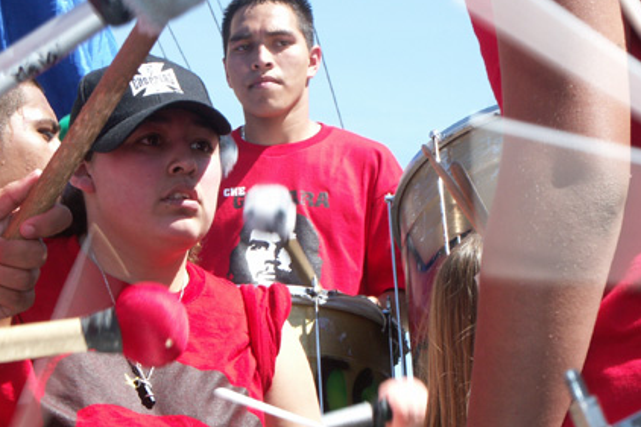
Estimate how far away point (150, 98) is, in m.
2.862
